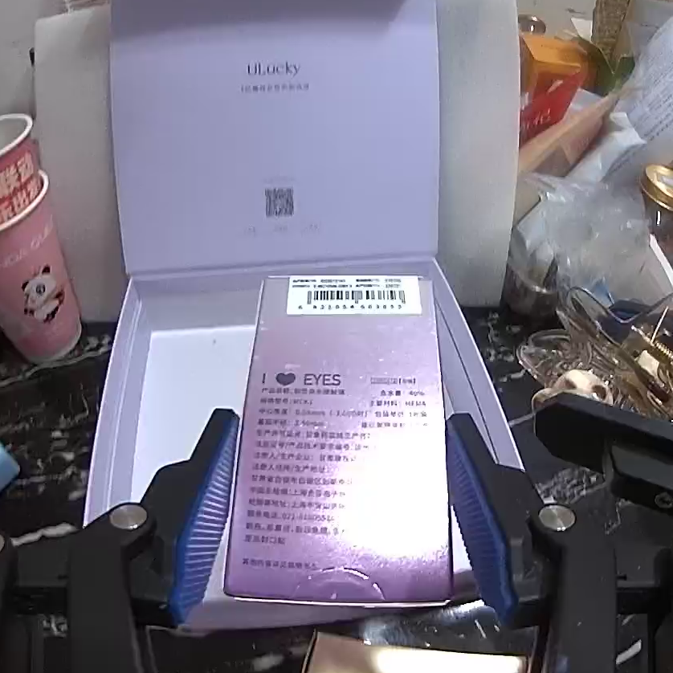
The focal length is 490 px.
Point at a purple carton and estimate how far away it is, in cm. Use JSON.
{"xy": [340, 507], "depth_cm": 10.3}
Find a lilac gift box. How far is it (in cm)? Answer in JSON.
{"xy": [274, 39], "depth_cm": 29.4}
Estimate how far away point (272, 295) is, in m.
0.140
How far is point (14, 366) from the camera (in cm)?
33.8
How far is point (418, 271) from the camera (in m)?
0.362
